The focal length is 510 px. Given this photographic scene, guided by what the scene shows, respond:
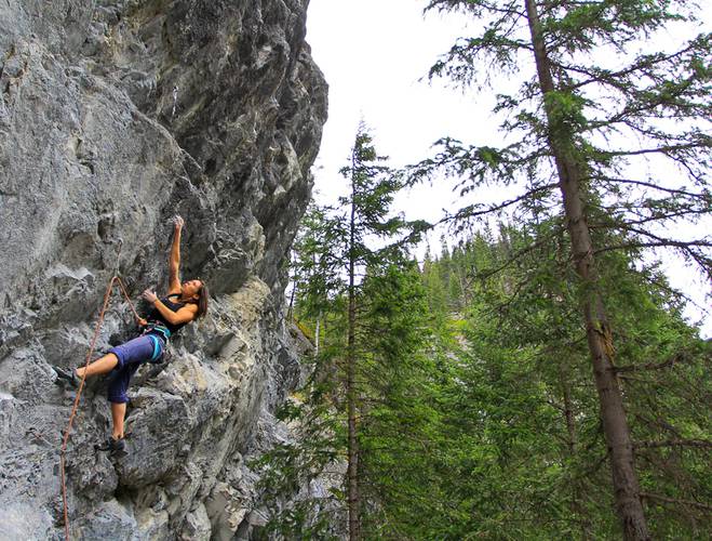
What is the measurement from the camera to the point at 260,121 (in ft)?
43.4

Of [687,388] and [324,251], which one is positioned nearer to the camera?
[687,388]

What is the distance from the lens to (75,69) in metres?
6.76

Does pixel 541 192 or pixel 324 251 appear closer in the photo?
pixel 541 192

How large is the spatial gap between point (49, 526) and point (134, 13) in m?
7.60

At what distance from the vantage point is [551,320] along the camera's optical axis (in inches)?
340

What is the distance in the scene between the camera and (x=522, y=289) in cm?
828

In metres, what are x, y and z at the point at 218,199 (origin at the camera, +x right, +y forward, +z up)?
(-3.25, 12.01, 1.68)

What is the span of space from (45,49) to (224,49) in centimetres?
471

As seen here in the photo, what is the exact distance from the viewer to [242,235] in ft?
43.2

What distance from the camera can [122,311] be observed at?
7852 millimetres

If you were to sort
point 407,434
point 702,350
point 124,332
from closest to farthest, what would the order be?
point 702,350 → point 124,332 → point 407,434

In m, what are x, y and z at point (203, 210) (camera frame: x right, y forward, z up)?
(-3.02, 10.05, 1.19)

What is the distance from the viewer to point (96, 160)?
691 cm

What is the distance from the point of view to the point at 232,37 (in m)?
10.6

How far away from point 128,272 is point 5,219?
2.65 meters

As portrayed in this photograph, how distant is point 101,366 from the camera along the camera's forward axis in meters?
6.30

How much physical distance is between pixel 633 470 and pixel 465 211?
4.52 m

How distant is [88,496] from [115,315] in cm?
250

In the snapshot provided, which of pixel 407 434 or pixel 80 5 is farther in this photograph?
pixel 407 434

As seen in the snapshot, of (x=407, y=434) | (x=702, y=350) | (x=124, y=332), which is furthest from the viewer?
(x=407, y=434)

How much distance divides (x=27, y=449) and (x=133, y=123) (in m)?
4.68

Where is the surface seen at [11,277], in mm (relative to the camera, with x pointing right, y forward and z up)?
(-3756, 5520, -77)
